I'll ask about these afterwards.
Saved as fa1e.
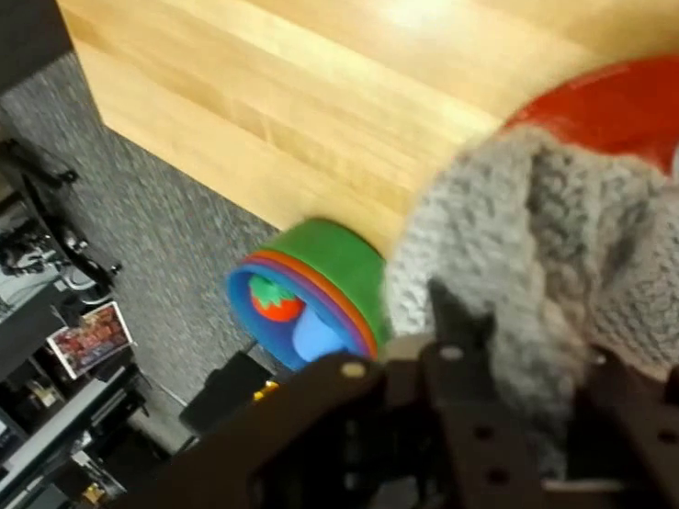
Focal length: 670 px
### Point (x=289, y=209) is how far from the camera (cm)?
50.9 cm

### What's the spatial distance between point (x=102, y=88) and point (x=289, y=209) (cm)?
19.9 cm

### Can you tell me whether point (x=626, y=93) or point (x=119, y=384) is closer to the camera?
point (x=626, y=93)

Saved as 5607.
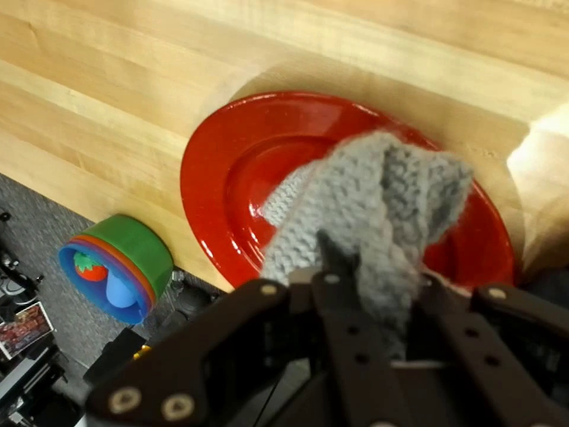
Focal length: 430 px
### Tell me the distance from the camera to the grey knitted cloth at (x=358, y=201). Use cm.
13.6 cm

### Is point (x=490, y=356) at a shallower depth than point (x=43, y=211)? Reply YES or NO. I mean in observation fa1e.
YES

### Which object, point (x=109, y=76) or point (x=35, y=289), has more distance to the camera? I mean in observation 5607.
point (x=35, y=289)

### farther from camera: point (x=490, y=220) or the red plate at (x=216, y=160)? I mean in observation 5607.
the red plate at (x=216, y=160)

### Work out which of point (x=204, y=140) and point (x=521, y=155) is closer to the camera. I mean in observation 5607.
point (x=521, y=155)

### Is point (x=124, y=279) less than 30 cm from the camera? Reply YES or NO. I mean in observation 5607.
NO

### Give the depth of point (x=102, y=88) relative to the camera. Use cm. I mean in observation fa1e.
56.6 cm

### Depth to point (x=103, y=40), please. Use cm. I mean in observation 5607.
33.6 cm

